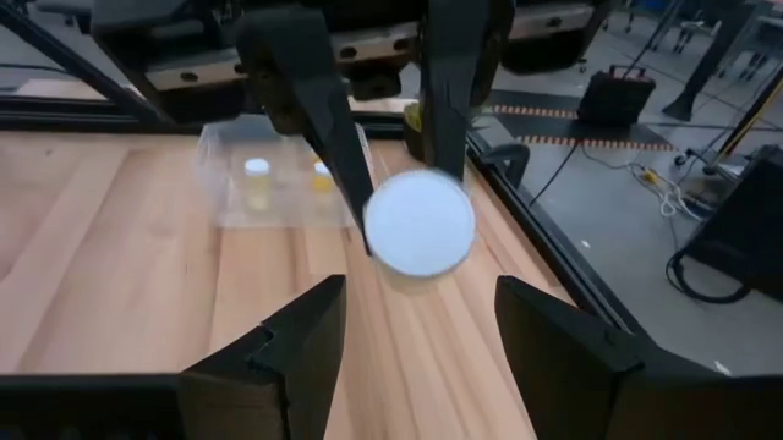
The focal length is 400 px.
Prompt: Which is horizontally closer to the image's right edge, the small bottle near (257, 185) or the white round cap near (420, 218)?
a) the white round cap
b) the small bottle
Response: a) the white round cap

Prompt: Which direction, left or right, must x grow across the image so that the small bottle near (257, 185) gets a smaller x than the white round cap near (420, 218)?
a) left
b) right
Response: b) right

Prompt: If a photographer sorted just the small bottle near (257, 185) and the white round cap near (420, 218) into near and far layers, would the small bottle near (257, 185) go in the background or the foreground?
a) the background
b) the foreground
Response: a) the background

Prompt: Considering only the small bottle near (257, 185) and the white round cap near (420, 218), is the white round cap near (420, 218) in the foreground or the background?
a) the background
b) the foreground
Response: b) the foreground

